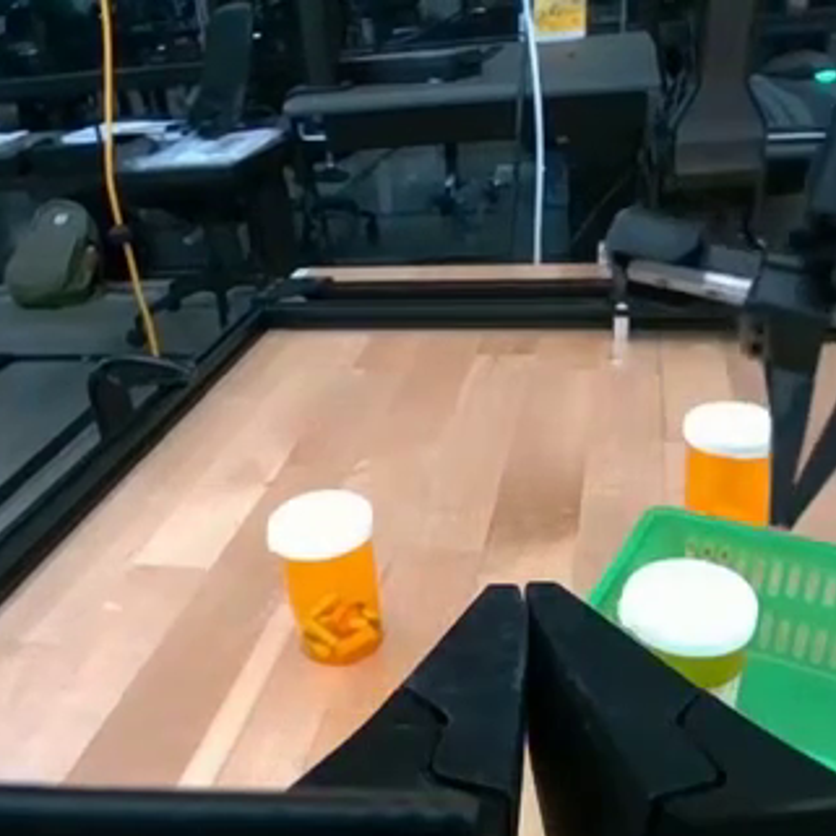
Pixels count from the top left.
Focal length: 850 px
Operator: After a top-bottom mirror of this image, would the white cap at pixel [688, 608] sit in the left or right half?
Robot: right
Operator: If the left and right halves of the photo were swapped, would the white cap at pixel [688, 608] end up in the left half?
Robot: yes
